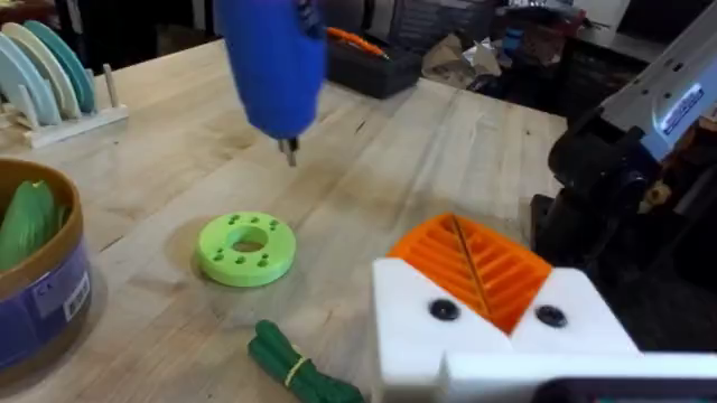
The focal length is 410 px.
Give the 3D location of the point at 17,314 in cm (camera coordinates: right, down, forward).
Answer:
(-19.4, 6.2, 23.5)

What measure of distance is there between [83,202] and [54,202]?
0.158 m

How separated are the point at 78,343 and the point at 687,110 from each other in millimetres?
537

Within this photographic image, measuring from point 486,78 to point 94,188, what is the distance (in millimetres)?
1533

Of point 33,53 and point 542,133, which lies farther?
point 542,133

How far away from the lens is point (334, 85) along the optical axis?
0.821 m

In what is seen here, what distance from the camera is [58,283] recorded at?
0.832 ft

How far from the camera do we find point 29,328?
246 mm

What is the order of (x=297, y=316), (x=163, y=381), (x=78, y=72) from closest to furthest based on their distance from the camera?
(x=163, y=381), (x=297, y=316), (x=78, y=72)

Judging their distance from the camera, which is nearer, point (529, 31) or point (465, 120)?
point (465, 120)

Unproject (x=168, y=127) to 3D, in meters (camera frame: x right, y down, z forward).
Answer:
(-0.263, -0.111, 0.575)

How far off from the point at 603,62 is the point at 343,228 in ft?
5.654

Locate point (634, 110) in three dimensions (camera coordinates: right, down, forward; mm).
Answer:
(262, -90, 383)

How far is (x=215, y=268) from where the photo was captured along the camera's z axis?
1.162ft

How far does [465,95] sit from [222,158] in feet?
1.916

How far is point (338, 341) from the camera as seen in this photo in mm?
335

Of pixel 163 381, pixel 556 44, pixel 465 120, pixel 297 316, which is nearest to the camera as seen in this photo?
pixel 163 381

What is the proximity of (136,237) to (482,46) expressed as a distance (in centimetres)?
154.8

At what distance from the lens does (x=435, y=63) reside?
5.152 feet

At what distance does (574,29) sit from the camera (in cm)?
188.7

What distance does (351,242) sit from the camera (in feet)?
1.436

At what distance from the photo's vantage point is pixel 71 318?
0.275 meters
